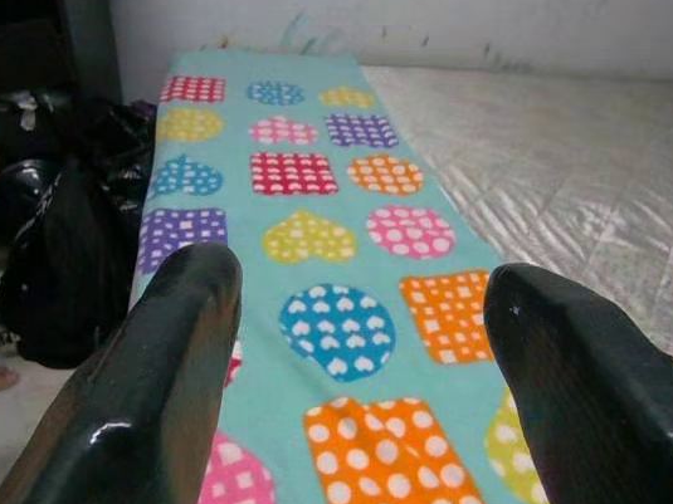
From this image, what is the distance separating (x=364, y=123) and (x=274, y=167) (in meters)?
0.269

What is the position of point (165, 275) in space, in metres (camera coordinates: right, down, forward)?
(-0.029, 0.004, 0.085)

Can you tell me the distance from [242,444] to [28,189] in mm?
875

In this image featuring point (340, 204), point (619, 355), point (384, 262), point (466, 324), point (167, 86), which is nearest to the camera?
point (619, 355)

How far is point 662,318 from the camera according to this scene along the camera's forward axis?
655 millimetres

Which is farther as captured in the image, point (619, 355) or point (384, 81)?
point (384, 81)

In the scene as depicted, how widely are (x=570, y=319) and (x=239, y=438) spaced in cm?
42.5

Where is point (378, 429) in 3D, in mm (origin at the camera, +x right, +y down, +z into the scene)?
(38, 164, 472)

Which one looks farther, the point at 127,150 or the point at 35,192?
the point at 35,192

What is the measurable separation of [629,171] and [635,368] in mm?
1092

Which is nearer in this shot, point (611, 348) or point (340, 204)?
point (611, 348)

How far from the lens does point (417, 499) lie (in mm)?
428

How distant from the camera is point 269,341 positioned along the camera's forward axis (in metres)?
0.544

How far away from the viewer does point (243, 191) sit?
30.46 inches

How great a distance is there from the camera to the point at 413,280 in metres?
0.651

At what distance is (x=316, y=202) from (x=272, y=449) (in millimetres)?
408

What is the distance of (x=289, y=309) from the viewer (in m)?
0.586

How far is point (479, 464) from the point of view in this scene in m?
0.459

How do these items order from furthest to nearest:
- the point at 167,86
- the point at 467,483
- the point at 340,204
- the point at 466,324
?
1. the point at 167,86
2. the point at 340,204
3. the point at 466,324
4. the point at 467,483

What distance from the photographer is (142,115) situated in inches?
38.15

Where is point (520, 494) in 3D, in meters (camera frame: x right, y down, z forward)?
(0.158, 0.209, 0.441)

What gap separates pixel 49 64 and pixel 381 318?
0.772 m

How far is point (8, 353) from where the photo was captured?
38.55 inches
